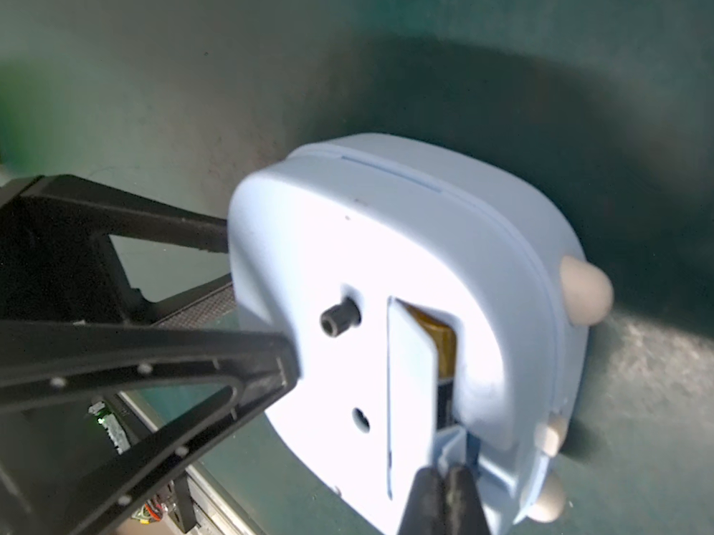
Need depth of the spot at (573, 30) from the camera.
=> roughly 3.6 inches
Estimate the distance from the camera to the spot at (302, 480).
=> roughly 10.1 inches
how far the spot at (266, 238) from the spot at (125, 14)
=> roughly 6.0 inches
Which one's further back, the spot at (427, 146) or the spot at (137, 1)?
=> the spot at (137, 1)
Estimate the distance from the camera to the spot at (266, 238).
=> roughly 5.0 inches
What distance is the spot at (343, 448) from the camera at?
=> roughly 5.0 inches
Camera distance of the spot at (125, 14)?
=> roughly 8.6 inches
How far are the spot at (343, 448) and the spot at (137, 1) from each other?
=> roughly 7.3 inches
